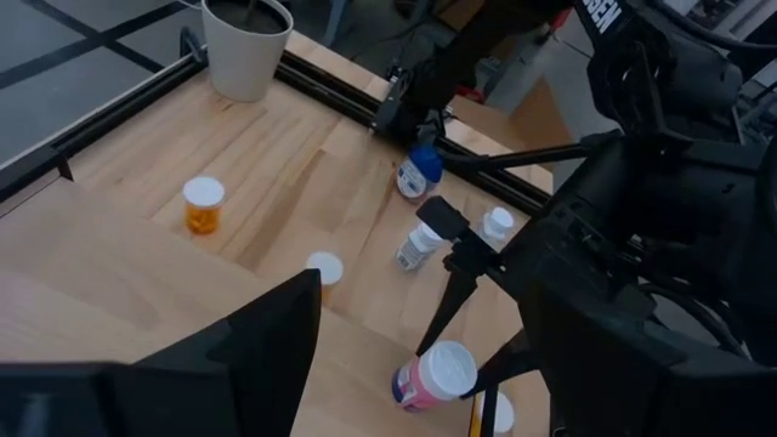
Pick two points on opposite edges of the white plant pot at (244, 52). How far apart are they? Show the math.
Physical span ≈ 11.5 cm
Edges: (208, 50), (282, 50)
Apparent span = 282 - 208 = 74 px
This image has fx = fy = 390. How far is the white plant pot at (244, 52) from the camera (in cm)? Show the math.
Depth = focal length · physical span / apparent span = 390 · 11.5 / 74 = 60.6 cm
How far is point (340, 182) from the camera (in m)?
0.656
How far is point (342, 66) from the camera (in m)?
0.856
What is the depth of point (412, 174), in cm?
65.6
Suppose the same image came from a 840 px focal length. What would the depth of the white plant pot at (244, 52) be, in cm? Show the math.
Depth = focal length · physical span / apparent span = 840 · 11.5 / 74 = 130.5 cm
